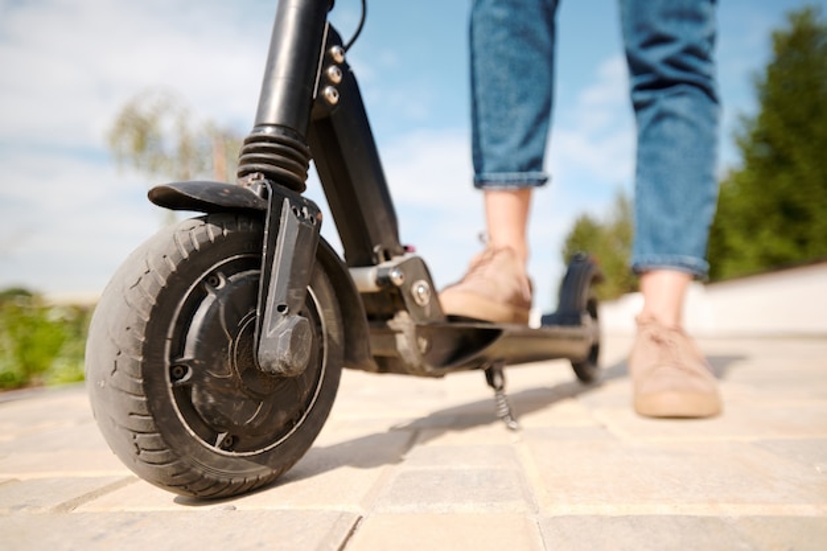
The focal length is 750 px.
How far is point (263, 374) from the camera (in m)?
0.569
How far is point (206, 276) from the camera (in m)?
0.551
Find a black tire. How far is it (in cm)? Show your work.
Position in the image: (205, 362)
Endpoints: (176, 225), (231, 494)
Size in pixels = sqrt((231 - 176)^2 + (494 - 225)^2) = 275 px
Physical size: about 19.8 cm
Distance = focal length * physical size / size in pixels = 750 * 19.8 / 275 = 54.0 cm
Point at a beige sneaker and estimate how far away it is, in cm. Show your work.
Position in the image: (671, 374)
Endpoints: (638, 320), (700, 416)
Size in pixels = sqrt((700 - 638)^2 + (416 - 320)^2) = 114 px
Physical size: about 13.4 cm
Distance = focal length * physical size / size in pixels = 750 * 13.4 / 114 = 88.2 cm
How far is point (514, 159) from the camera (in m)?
0.920
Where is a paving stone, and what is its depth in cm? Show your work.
Position in the image: (455, 492)
Endpoints: (379, 493), (526, 490)
Size in pixels = sqrt((526 - 379)^2 + (493 - 490)^2) = 147 px
Physical size: about 11.1 cm
Distance = focal length * physical size / size in pixels = 750 * 11.1 / 147 = 56.6 cm
